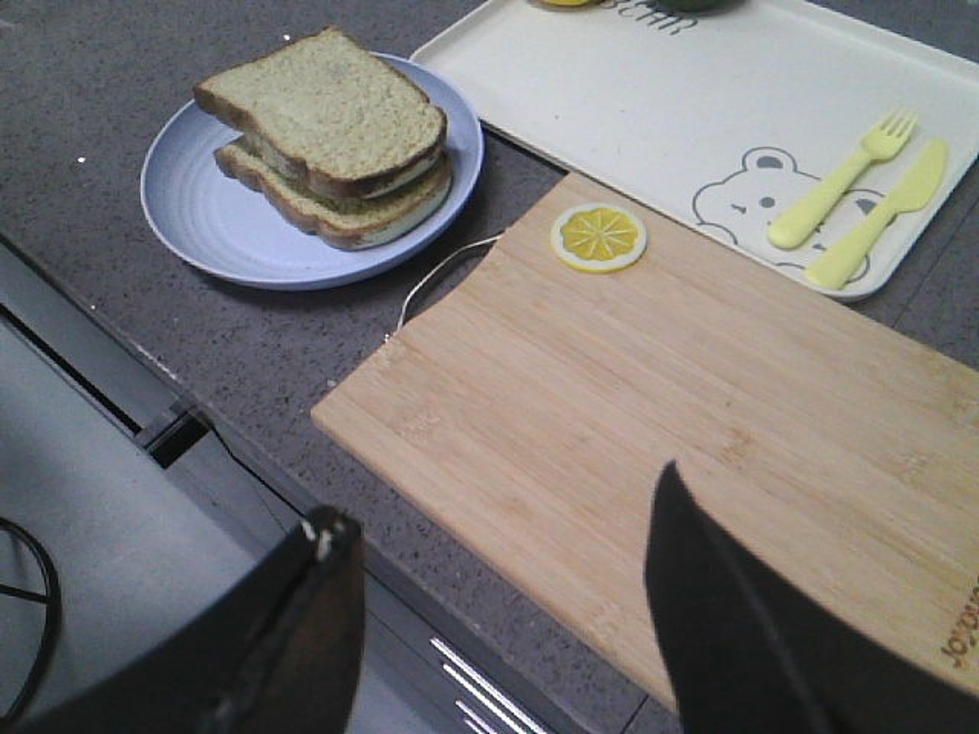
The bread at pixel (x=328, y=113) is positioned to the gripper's left.
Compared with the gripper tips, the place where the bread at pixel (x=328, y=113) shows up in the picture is higher.
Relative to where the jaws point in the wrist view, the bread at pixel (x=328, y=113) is 0.04 m up.
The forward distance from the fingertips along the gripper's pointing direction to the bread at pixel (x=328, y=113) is 0.40 m.
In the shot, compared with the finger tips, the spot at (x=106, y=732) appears lower.
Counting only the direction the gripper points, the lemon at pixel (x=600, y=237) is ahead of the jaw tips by 0.36 m.
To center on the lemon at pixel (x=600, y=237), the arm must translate right.
